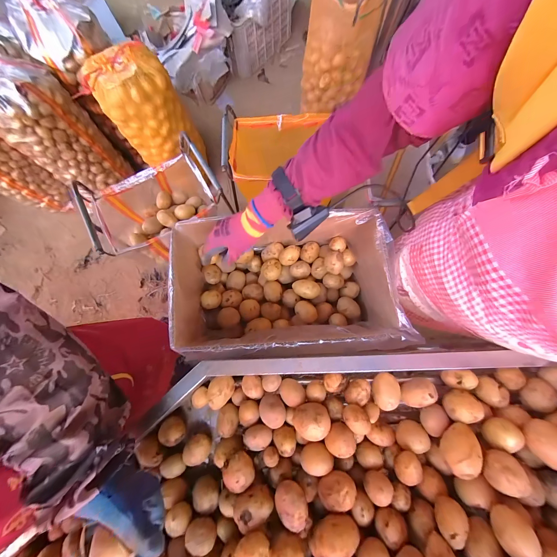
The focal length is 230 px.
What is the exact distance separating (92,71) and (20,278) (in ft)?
3.59

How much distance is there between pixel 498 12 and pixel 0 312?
47.5cm

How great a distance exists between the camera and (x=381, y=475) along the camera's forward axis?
1.146ft

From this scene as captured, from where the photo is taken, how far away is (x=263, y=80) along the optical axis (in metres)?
1.43

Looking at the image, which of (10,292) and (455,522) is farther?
(455,522)

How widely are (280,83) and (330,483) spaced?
1.88m

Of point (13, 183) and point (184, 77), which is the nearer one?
point (13, 183)

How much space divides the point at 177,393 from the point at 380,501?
0.34 m

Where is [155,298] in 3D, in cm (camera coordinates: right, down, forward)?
(-62.4, 10.2, 119.1)

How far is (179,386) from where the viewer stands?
0.39 metres

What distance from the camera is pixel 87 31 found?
2.858 ft

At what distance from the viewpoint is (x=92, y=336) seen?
470 mm

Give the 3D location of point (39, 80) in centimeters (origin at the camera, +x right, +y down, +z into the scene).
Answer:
(-81.9, -67.8, 80.3)

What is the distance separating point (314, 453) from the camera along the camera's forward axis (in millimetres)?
363

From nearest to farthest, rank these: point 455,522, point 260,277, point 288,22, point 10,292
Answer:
point 10,292, point 455,522, point 260,277, point 288,22

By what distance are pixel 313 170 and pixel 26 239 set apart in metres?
1.66

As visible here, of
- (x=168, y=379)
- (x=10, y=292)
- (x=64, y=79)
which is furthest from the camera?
(x=64, y=79)

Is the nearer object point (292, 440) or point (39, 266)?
point (292, 440)

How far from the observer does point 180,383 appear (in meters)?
0.39

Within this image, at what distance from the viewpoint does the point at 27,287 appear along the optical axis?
1.21 m

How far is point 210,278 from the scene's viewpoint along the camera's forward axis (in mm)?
557

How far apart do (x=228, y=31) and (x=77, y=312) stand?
1.61 metres

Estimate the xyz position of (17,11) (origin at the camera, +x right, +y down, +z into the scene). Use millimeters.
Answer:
(-884, -904, 793)
